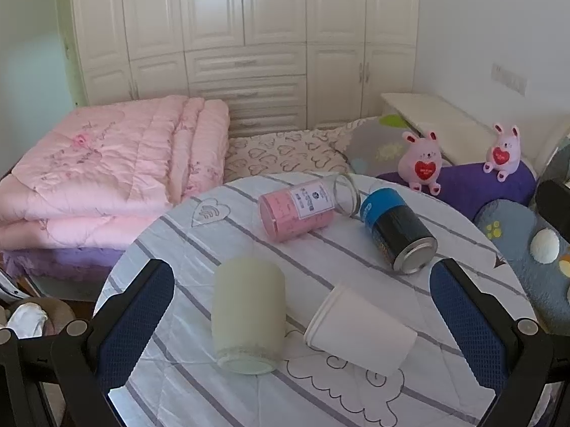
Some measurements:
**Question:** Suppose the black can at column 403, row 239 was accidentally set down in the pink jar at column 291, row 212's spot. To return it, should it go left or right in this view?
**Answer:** Right.

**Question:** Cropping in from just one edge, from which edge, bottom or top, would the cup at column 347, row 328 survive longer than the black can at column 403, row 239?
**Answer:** Top.

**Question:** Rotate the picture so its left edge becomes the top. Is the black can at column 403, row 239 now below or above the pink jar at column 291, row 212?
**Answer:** Below.

